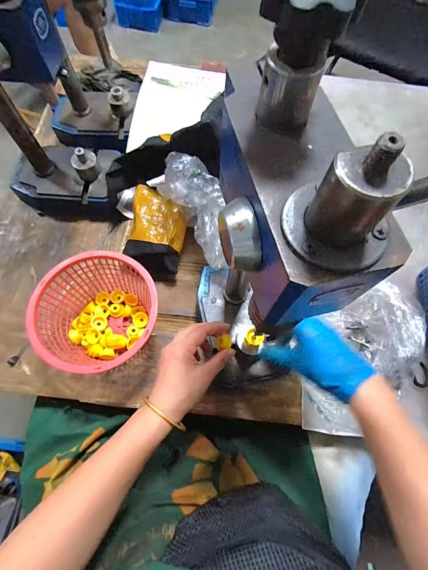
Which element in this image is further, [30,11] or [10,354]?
[10,354]

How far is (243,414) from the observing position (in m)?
0.46

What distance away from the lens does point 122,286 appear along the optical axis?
1.661ft

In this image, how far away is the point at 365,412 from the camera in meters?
0.29

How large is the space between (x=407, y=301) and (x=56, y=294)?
1.686 feet

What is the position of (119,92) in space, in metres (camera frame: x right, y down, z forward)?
(-0.183, -0.374, 0.581)

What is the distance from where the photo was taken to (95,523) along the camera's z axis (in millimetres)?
282

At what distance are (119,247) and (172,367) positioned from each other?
30.6 cm

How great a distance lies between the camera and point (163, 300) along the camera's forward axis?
0.53 meters

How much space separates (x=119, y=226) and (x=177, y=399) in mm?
370

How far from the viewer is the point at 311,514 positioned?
0.41 metres

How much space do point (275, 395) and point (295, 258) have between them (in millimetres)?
376

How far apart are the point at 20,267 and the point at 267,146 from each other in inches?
20.83

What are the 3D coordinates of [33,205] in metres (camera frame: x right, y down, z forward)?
(-0.349, -0.155, 0.580)

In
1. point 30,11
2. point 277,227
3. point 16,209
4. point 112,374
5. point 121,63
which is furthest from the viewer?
point 121,63

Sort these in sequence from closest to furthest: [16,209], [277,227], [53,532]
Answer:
[277,227], [53,532], [16,209]

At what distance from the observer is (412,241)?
568 mm

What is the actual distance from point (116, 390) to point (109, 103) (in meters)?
0.54

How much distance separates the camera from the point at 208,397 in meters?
0.45

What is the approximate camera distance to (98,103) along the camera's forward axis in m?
0.64

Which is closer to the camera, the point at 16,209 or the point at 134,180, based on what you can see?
the point at 134,180

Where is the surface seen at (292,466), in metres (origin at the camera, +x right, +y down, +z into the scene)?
(0.121, 0.281, 0.461)

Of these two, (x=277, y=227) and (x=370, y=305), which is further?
(x=370, y=305)
